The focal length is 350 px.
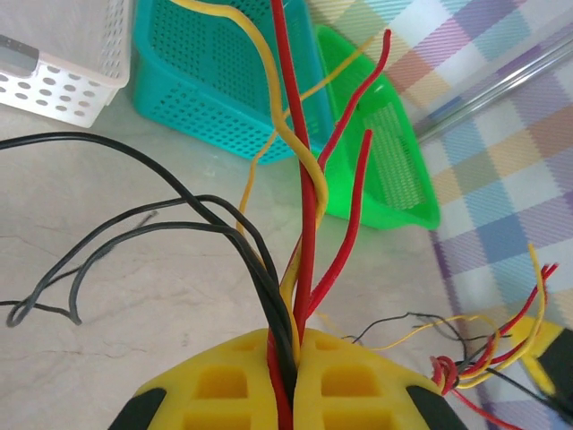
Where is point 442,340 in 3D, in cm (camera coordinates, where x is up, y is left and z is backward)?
(-22.9, -29.6, -64.1)

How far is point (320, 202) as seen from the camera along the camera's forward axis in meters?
0.086

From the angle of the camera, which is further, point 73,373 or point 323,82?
point 323,82

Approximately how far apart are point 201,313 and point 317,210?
293 millimetres

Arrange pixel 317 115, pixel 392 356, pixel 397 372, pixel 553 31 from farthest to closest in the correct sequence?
pixel 553 31 → pixel 392 356 → pixel 317 115 → pixel 397 372

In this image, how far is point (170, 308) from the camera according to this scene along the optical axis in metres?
0.329

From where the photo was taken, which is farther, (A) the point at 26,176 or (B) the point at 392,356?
(B) the point at 392,356

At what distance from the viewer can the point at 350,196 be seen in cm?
48.9

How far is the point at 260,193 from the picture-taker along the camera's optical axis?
1.569 ft

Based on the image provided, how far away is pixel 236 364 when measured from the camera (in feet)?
0.237

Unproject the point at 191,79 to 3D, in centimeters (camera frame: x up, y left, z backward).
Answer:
(12.5, 8.2, -31.9)

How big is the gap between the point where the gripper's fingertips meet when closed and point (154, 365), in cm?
25.0

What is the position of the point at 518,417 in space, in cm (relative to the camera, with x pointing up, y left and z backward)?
(-37.8, -44.7, -65.5)

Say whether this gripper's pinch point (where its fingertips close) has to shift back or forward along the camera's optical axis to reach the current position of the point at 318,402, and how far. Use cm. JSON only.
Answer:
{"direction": "back", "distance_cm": 3.3}

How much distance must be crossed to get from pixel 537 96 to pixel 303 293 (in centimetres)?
93.4

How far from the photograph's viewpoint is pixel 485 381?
27.91 inches

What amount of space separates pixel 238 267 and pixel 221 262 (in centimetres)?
2.3

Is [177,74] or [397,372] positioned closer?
[397,372]

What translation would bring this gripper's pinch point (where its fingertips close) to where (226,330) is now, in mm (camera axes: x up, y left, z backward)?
(-81, 56, -266)

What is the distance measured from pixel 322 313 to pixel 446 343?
0.331 meters

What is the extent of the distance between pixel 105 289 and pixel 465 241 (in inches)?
30.44

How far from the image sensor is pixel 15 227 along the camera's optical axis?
0.273 meters

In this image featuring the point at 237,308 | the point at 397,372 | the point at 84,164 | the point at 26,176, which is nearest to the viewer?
the point at 397,372

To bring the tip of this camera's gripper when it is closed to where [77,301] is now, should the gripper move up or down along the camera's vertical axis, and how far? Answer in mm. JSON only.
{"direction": "down", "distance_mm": 33}

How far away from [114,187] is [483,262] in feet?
2.479

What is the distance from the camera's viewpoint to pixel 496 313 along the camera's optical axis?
72.5 centimetres

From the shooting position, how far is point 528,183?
29.20 inches
